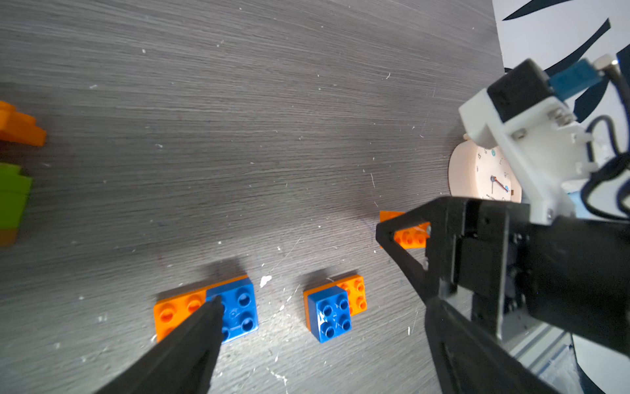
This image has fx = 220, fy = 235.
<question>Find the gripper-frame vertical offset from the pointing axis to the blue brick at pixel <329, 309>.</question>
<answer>It's 79mm down in the gripper's frame.</answer>
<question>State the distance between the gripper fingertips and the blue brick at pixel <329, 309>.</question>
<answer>Something like 100mm.</answer>
